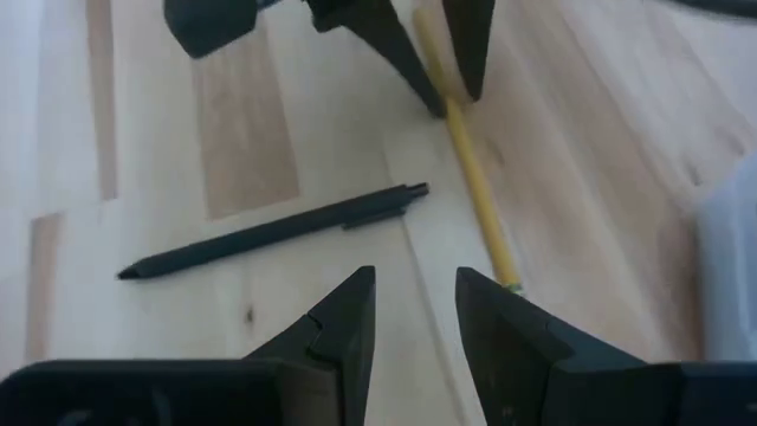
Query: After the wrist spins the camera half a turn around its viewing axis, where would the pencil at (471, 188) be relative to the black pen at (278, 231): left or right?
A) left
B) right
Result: A
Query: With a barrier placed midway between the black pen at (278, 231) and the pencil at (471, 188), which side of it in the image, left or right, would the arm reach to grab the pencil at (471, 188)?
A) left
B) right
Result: B
